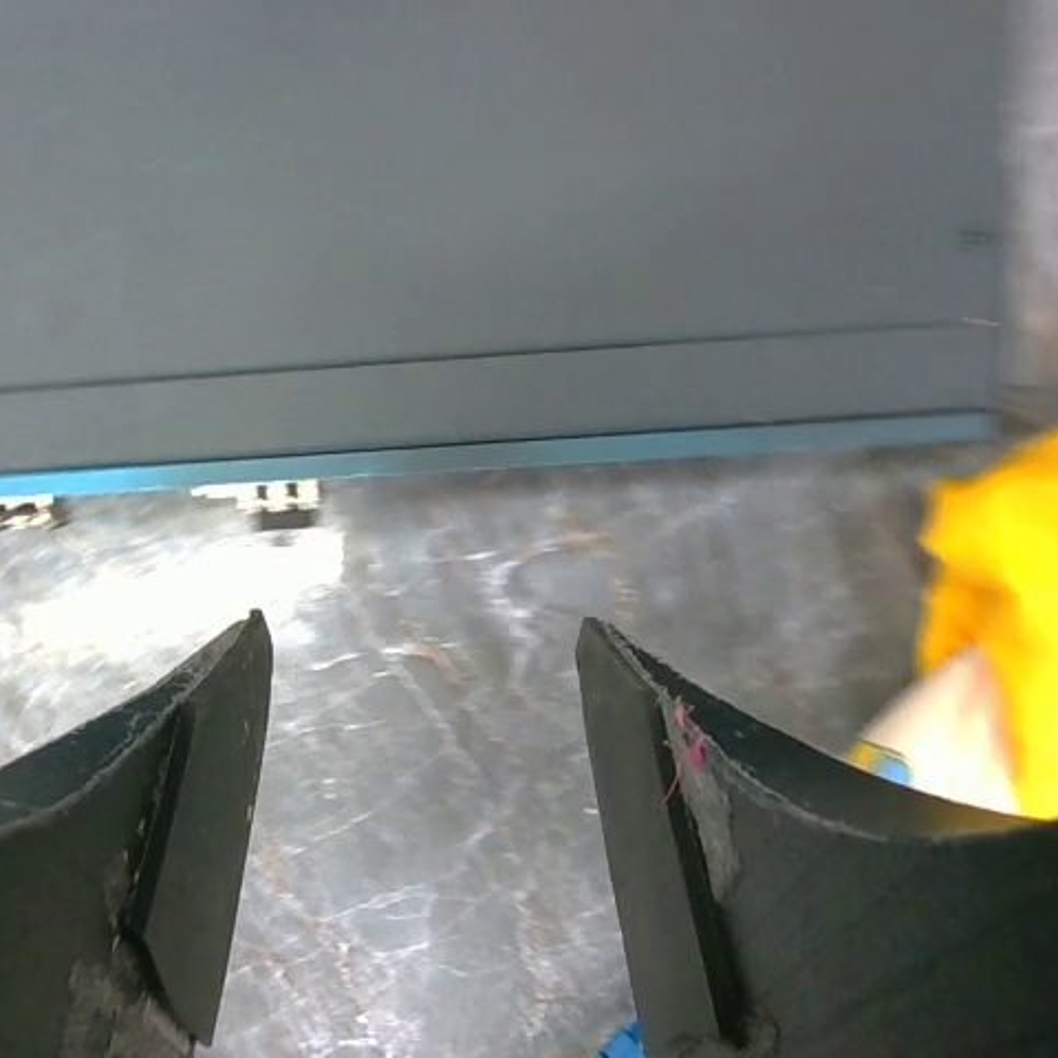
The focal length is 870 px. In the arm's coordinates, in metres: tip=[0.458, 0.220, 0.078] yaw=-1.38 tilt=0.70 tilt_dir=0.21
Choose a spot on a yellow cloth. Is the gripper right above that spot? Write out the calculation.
Yellow cloth: at (1034, 541)
Going straight down, the gripper lands at: (431, 572)
Gap right in the picture ≈ 0.115 m
Gap up in the picture ≈ 0.015 m
Picture right, in the arm's axes = (cos(yaw), sin(yaw)) = (cos(-1.38), sin(-1.38)) = (0.190, -0.982)
Picture up, in the arm's axes = (-sin(yaw), cos(yaw)) = (0.982, 0.190)
Move = gap right * picture right + gap up * picture up = 0.115 * (0.190, -0.982) + 0.015 * (0.982, 0.190) = (0.037, -0.110) m
Target = tip + move = (0.458, 0.220) + (0.037, -0.110) = (0.495, 0.110) m
Length of the move = sqrt(0.037^2 + (-0.110)^2) = 0.116 m
Lined up (within 0.02 m)? 0.116 >= 0.02, so no
